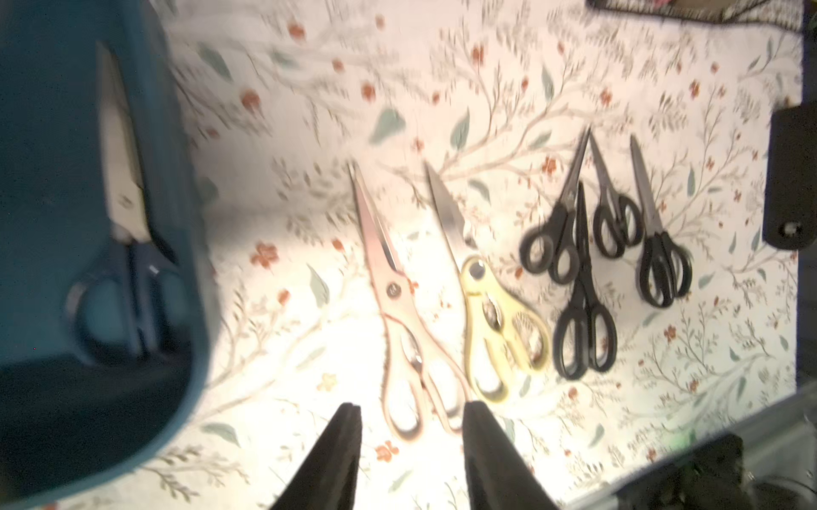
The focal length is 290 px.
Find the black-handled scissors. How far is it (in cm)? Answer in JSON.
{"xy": [583, 312], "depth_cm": 27.3}
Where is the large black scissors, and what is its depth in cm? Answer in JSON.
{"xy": [551, 234], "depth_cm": 25.7}
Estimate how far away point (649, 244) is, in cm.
29.4
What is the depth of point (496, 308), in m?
0.244
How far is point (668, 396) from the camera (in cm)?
32.4
